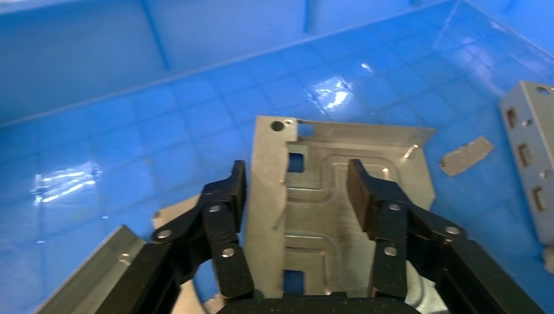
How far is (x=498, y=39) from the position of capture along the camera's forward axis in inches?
14.06

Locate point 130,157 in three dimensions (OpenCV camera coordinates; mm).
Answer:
(-127, -3, 244)

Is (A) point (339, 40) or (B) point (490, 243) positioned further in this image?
(A) point (339, 40)

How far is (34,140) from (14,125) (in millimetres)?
32

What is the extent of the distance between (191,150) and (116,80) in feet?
0.354

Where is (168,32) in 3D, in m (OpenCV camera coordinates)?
(-0.099, -0.117, 0.257)

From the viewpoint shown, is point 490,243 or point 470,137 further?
point 470,137

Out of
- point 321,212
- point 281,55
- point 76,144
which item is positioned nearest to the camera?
point 321,212

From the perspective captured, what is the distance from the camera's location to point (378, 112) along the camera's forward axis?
0.921 ft

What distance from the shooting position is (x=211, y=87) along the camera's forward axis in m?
0.293

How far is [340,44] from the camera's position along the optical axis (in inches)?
13.39

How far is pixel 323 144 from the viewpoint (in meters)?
0.243

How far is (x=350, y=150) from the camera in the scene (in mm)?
240

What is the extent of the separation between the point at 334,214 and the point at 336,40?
0.235 meters

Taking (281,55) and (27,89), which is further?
(281,55)

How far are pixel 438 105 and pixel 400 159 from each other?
9.8 centimetres

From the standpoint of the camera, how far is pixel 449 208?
224 mm

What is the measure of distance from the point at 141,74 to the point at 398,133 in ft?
0.806

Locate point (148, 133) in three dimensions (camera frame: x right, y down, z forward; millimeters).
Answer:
(-118, -25, 259)

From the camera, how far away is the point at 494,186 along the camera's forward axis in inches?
9.44

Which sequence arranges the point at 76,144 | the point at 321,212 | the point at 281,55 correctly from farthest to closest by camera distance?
1. the point at 281,55
2. the point at 76,144
3. the point at 321,212

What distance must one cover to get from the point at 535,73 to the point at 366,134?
0.820ft

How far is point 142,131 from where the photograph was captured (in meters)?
0.260
